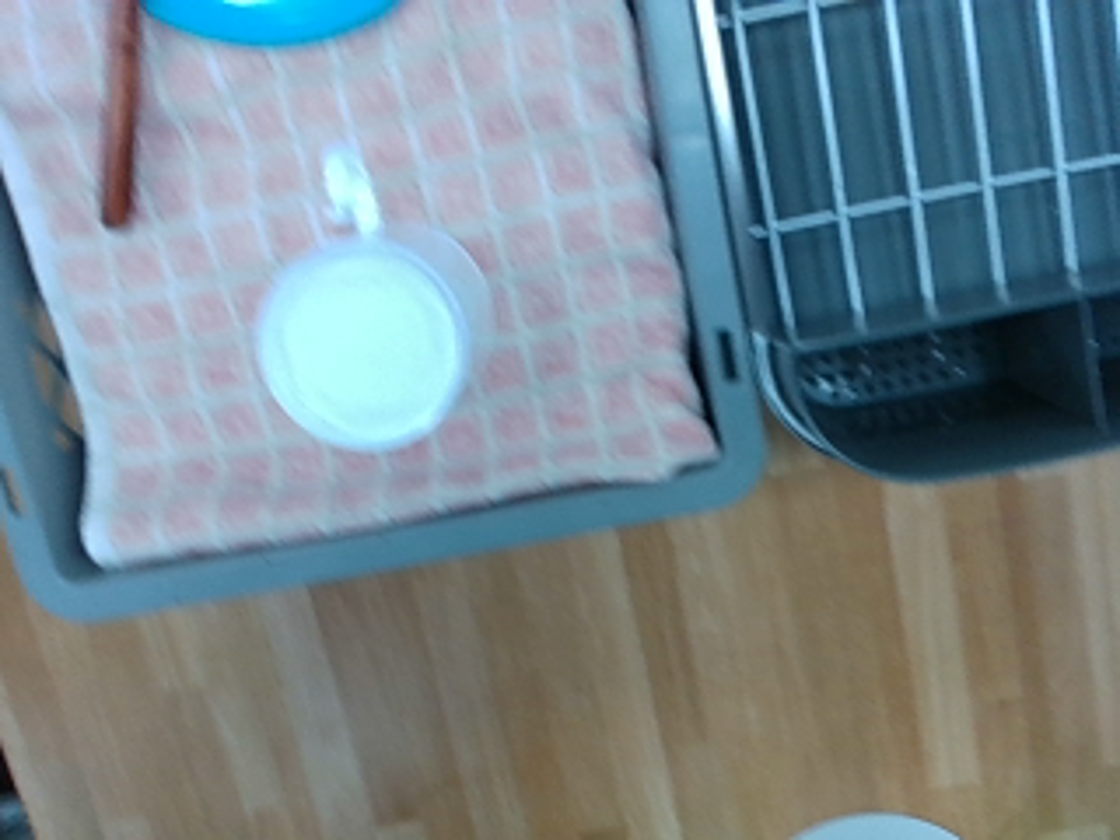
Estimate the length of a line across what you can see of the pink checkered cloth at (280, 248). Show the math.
Physical size ≈ 24.6 cm
Edge pixels: (44, 289), (658, 185)
Size in the image = sqrt((658 - 44)^2 + (289 - 185)^2) = 623 px
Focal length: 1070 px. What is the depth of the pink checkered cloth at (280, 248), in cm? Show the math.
Depth = focal length * physical size / size in the image = 1070 * 24.6 / 623 = 42.3 cm
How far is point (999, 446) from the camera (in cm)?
38.9
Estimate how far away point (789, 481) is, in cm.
53.2
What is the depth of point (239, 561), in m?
0.420
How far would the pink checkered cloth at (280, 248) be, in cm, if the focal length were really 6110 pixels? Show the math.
Depth = focal length * physical size / size in the image = 6110 * 24.6 / 623 = 241.3 cm
